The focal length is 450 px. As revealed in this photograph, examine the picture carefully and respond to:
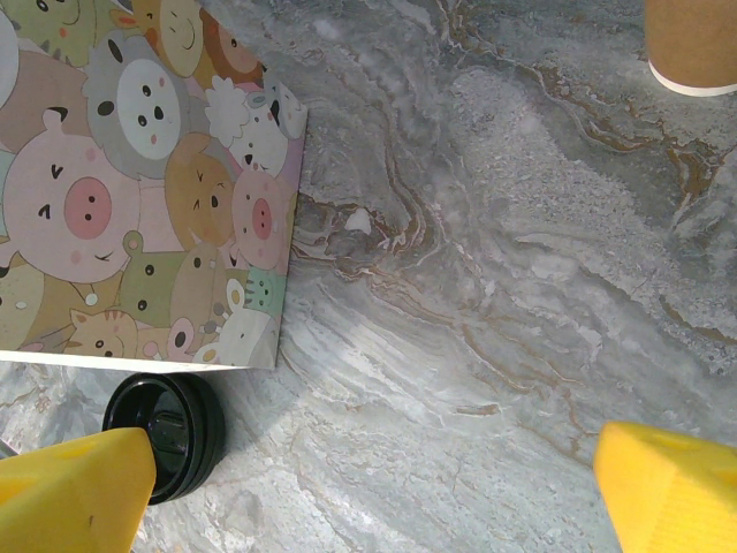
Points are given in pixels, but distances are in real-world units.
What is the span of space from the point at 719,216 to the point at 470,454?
0.595 ft

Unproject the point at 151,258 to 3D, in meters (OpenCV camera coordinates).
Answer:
(-0.112, -0.009, 0.229)

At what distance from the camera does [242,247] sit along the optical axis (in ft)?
0.956

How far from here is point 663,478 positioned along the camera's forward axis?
0.243ft

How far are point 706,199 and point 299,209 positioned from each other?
0.256 meters

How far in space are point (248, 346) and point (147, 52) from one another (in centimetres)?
17.9

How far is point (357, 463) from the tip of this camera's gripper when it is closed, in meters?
0.207

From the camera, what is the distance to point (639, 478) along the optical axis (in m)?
0.080

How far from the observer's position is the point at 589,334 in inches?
9.51

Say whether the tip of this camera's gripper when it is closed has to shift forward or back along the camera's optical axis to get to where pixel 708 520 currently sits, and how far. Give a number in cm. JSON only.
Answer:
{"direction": "back", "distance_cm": 2.8}

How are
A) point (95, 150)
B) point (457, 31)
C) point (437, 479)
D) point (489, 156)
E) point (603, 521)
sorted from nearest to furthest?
point (95, 150), point (603, 521), point (437, 479), point (489, 156), point (457, 31)

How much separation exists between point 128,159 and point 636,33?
0.291 metres

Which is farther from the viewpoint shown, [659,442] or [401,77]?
[401,77]

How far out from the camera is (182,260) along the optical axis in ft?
0.809

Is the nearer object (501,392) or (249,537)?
(501,392)

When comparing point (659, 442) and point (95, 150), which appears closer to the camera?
point (659, 442)

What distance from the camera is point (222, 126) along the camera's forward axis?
0.267m

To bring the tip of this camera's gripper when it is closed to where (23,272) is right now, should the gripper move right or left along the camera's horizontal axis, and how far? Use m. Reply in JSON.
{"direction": "left", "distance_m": 0.139}

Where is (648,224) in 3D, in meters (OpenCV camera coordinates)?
(0.150, -0.028, 0.240)

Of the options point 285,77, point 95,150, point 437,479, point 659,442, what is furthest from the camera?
point 285,77

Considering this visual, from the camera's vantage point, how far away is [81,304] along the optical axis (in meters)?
0.199

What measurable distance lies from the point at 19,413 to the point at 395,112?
47.0 cm

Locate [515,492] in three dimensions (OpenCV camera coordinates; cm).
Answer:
(7.8, 11.6, 24.1)

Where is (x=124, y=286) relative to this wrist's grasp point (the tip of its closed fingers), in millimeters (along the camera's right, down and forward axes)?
(-120, -31, 124)

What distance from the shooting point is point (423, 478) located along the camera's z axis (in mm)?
264

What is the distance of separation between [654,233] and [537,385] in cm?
10.3

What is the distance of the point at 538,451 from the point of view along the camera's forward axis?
240mm
